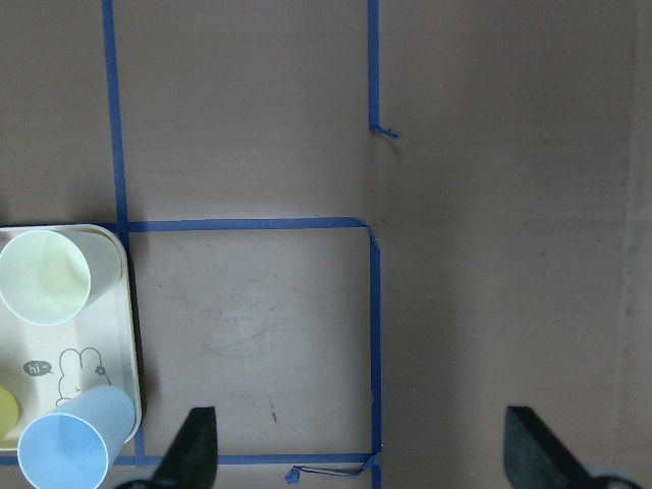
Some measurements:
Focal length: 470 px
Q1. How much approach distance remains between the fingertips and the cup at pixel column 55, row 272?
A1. 29.7 centimeters.

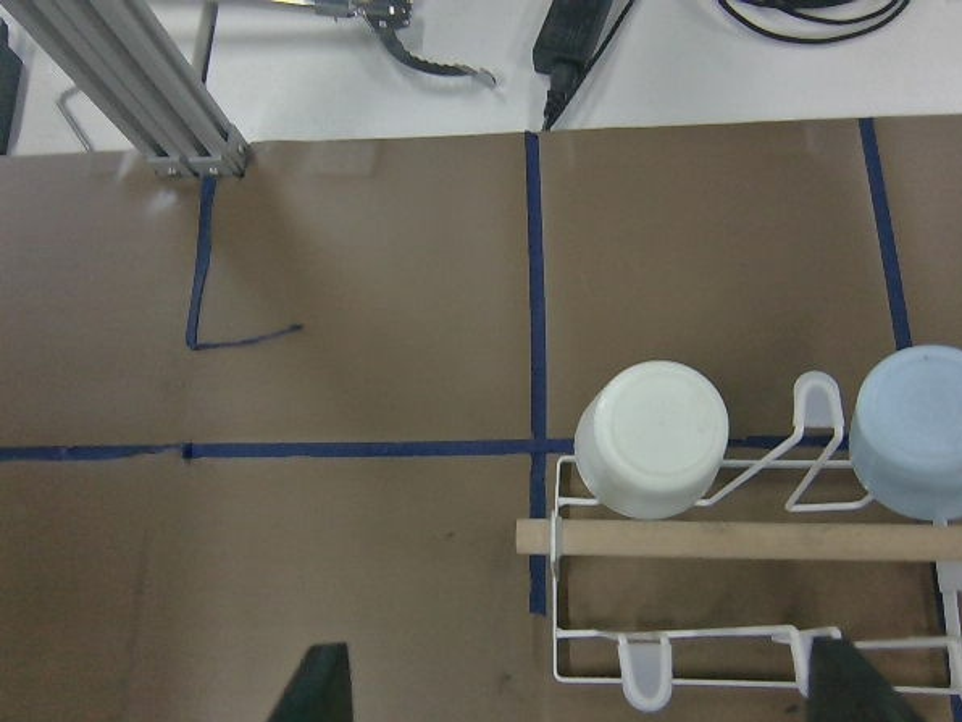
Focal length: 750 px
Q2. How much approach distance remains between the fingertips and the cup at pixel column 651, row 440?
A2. 18.9 centimeters.

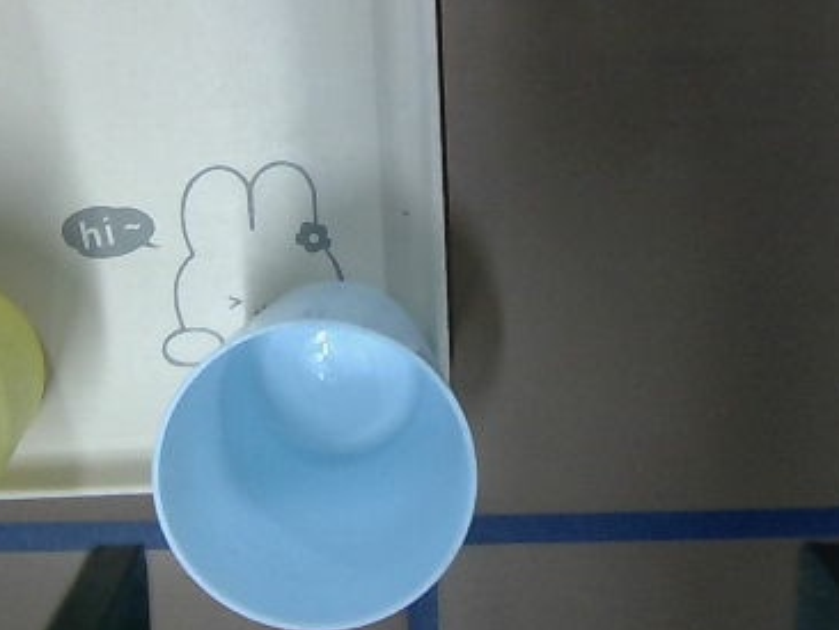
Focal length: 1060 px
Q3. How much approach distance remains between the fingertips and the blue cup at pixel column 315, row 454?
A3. 15.6 centimeters.

